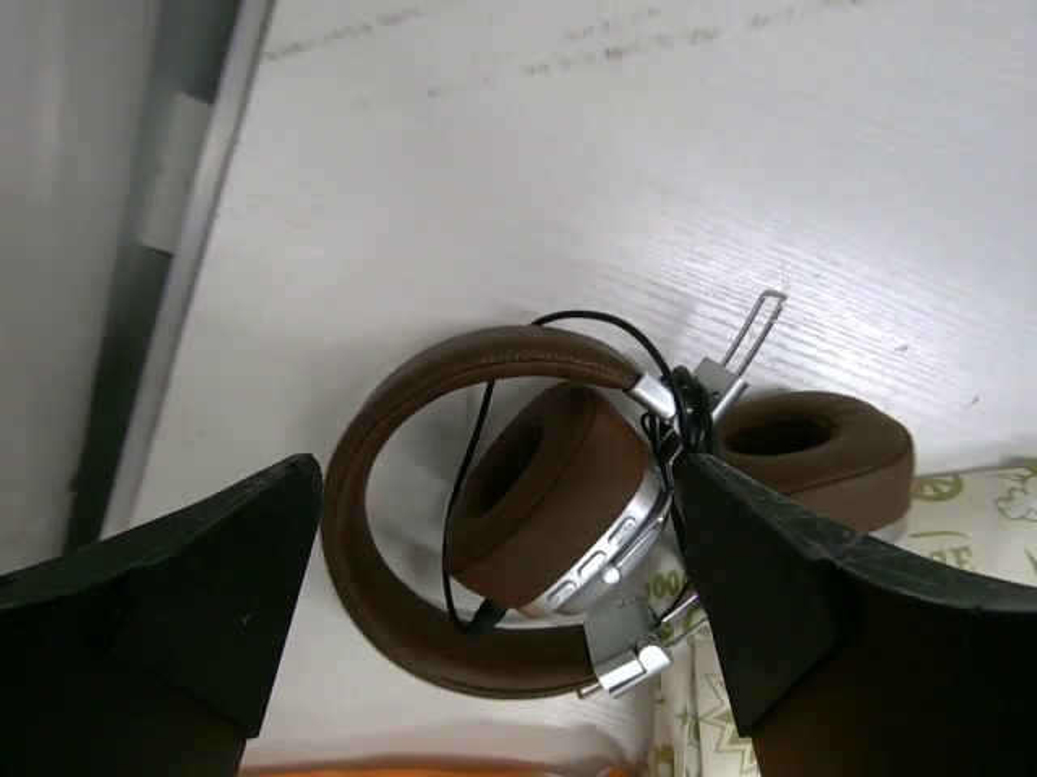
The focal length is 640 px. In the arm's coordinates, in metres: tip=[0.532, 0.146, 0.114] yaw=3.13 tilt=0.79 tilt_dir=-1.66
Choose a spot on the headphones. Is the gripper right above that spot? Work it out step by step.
Headphones: pixel (567, 502)
Going straight down, the gripper lands at: (489, 415)
Error right in the picture ~ 0.021 m
Error up in the picture ~ -0.018 m
Picture right, in the arm's axes = (cos(yaw), sin(yaw)) = (cos(3.13), sin(3.13)) = (-1.000, 0.012)
Picture up, in the arm's axes = (-sin(yaw), cos(yaw)) = (-0.012, -1.000)
Move = error right * picture right + error up * picture up = 0.021 * (-1.000, 0.012) + (-0.018) * (-0.012, -1.000) = (-0.021, 0.018) m
New position = tip + move = (0.532, 0.146) + (-0.021, 0.018) = (0.511, 0.164) m
Length of the move = sqrt((-0.021)**2 + 0.018**2) = 0.028 m
Lined up (within 0.02 m)? 0.028 >= 0.02, so no
